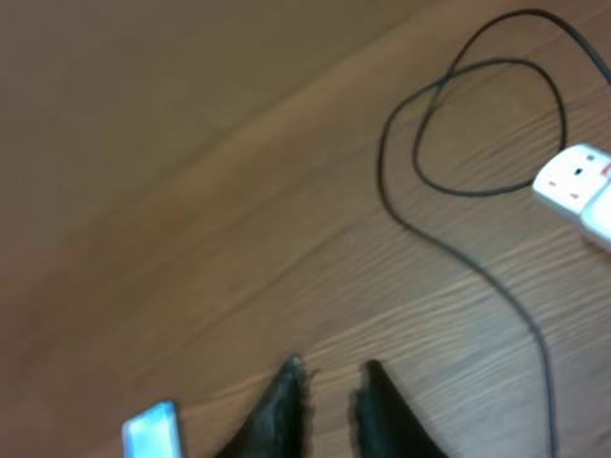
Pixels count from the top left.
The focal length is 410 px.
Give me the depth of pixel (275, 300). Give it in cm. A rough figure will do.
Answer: 51 cm.
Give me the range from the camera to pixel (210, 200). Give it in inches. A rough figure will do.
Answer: 25 in.
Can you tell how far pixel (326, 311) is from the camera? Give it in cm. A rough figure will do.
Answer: 47 cm.
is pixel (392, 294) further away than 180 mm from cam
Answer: Yep.
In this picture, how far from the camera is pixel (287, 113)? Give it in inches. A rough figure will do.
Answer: 25 in.
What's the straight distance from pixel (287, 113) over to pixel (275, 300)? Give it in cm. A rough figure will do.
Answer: 29 cm.
